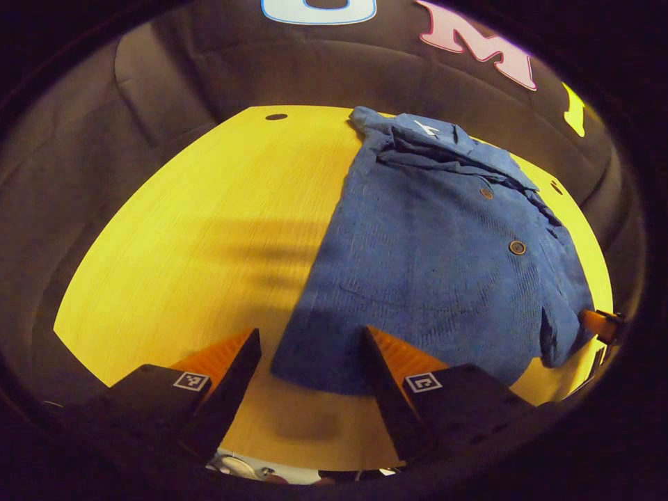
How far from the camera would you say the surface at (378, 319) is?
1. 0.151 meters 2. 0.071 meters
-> 1
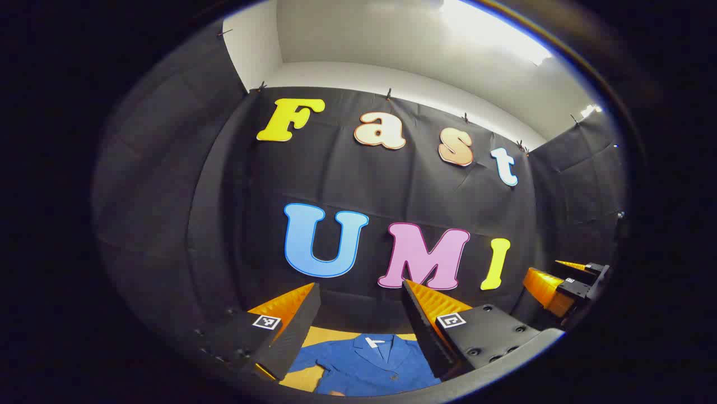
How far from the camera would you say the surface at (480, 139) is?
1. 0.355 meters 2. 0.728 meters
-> 2
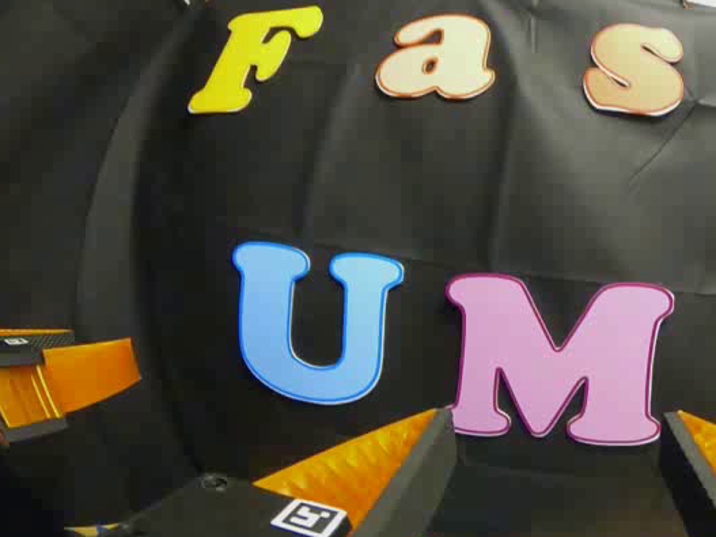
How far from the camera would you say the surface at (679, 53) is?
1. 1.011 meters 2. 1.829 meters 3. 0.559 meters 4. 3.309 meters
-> 3
